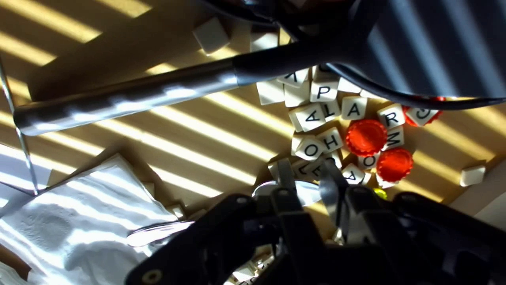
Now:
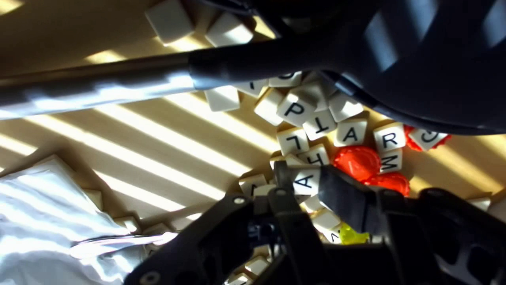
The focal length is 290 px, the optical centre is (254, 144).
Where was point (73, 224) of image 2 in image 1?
[131, 214]
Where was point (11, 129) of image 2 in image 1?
[84, 133]
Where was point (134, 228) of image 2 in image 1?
[181, 215]
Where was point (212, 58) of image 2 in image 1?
[250, 60]
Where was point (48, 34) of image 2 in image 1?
[119, 55]
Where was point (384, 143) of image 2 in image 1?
[387, 122]
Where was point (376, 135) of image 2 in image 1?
[379, 115]
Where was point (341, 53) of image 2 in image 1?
[345, 49]
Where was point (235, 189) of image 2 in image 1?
[264, 173]
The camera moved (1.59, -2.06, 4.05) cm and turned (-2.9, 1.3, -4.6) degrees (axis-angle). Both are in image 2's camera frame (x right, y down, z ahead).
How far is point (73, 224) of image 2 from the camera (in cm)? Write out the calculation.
In image 1: (131, 214)
Lens distortion: small
Without the rotation = (131, 214) rotated by (2.9, -1.3, 4.6) degrees = (120, 189)
Parallax in x = 120 - 73 = 47 px
Pixels from centre = 120 - 254 = -134 px
Depth = (focal length · move right - pixels from centre · move ahead) / parallax = (290 · 1.59 - (-134) · 4.05) / 47 = (461.1 - (-542.7)) / 47 = 1003.8 / 47 = 21.4 cm
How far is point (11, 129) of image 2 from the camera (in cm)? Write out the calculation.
In image 1: (84, 133)
Lens distortion: small
Without the rotation = (84, 133) rotated by (2.9, -1.3, 4.6) degrees = (76, 104)
Parallax in x = 76 - 11 = 65 px
Pixels from centre = 76 - 254 = -178 px
Depth = (focal length · move right - pixels from centre · move ahead) / parallax = (290 · 1.59 - (-178) · 4.05) / 65 = (461.1 - (-720.9)) / 65 = 1182 / 65 = 18.2 cm
